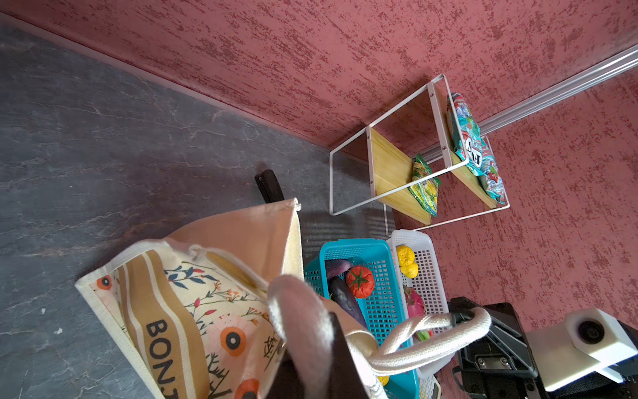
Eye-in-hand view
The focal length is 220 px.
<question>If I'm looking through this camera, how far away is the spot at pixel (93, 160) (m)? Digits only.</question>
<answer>0.34</answer>
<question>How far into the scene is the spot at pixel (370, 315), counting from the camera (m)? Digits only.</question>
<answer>0.59</answer>
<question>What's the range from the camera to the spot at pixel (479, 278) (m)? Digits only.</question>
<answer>0.71</answer>
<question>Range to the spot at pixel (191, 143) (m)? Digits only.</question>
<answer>0.44</answer>
